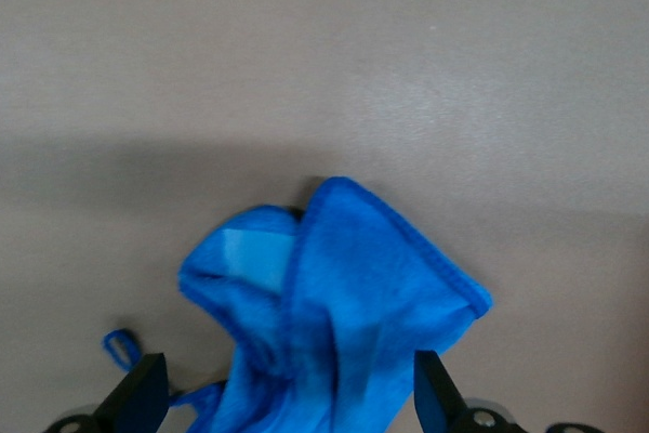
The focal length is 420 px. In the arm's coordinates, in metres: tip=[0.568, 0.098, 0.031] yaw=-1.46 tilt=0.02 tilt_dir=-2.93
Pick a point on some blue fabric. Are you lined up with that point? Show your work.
Blue fabric: pixel (329, 298)
Going straight down, the gripper lands at: (292, 344)
Error right in the image: about 0.015 m
Error up in the image: about 0.019 m
Image right, in the arm's axes = (cos(yaw), sin(yaw)) = (cos(-1.46), sin(-1.46)) = (0.111, -0.994)
Image up, in the arm's axes = (-sin(yaw), cos(yaw)) = (0.994, 0.111)
Move = error right * image right + error up * image up = 0.015 * (0.111, -0.994) + 0.019 * (0.994, 0.111) = (0.021, -0.013) m
Target = tip + move = (0.568, 0.098) + (0.021, -0.013) = (0.589, 0.085) m
Length of the move = sqrt(0.021^2 + (-0.013)^2) = 0.025 m
Lined up (within 0.02 m)? 0.025 >= 0.02, so no
